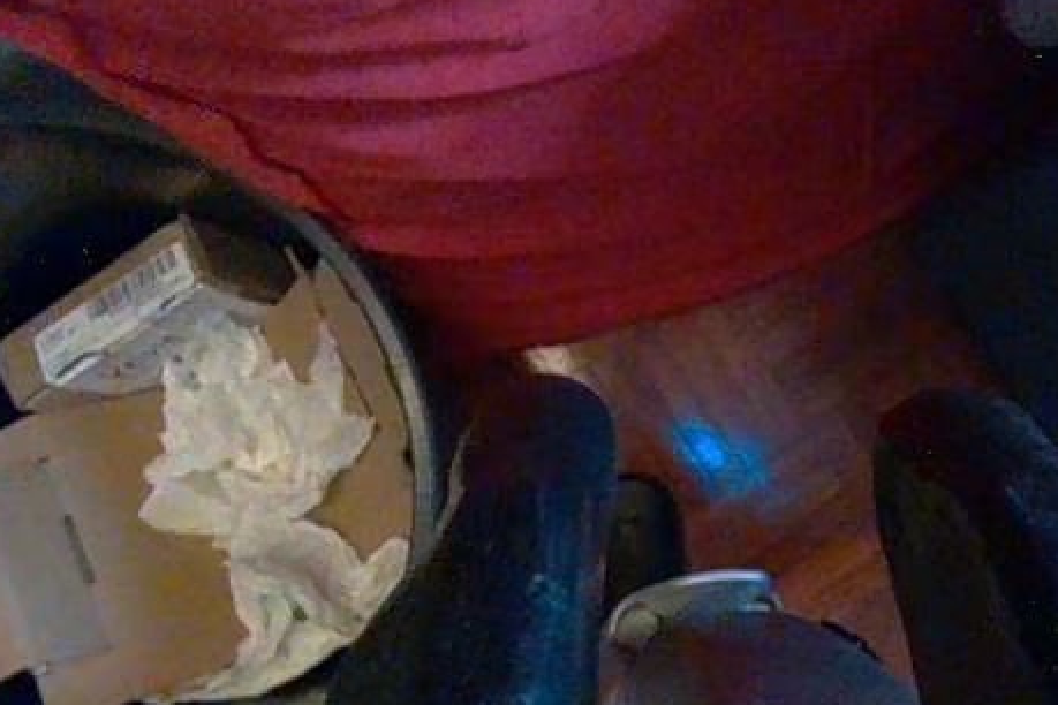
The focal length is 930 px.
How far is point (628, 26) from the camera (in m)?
0.270
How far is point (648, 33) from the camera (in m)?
0.283
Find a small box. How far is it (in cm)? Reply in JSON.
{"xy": [102, 339], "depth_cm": 46.3}
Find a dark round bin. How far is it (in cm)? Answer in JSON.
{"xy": [5, 243], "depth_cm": 42.2}
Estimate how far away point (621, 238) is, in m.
0.425
